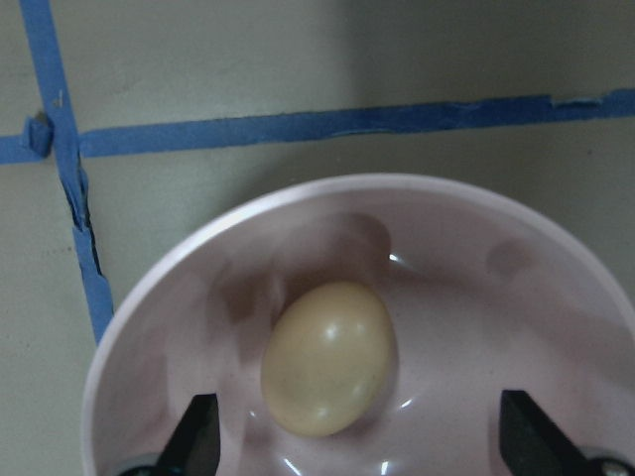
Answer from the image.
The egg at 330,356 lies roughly 1.0 inches from the fingertips.
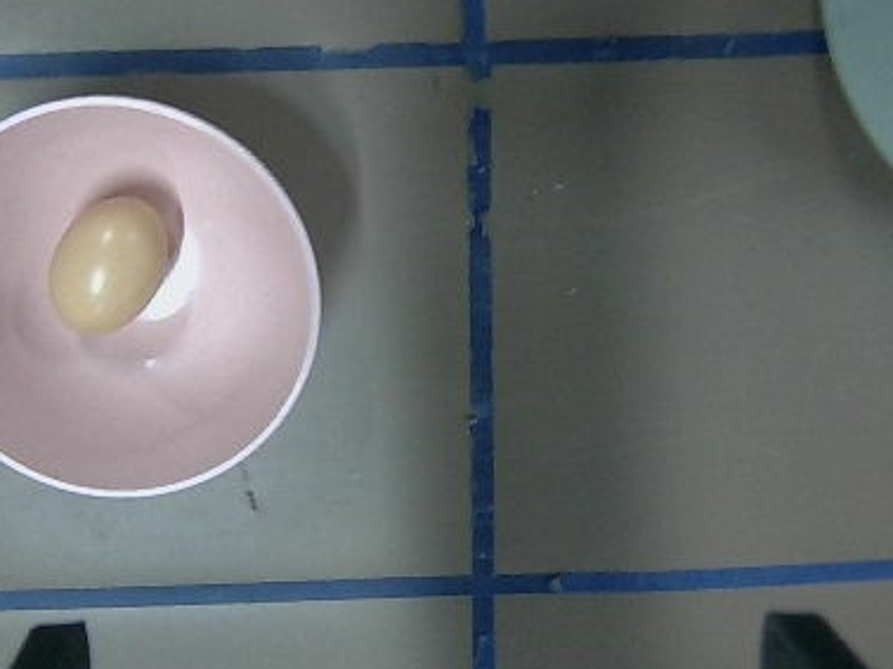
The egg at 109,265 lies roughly 11.1 inches from the fingertips.
